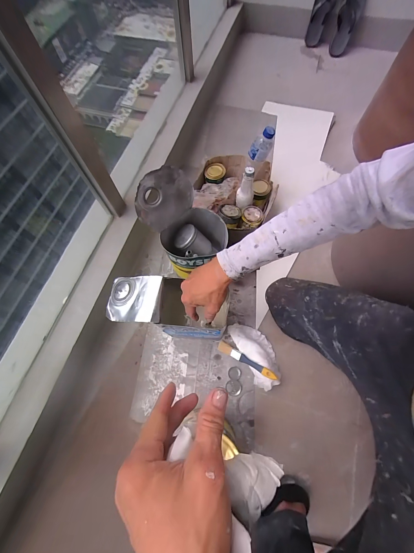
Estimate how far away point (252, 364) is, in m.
0.619
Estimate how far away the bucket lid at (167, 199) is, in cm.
55.4
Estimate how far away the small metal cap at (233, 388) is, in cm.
63.2
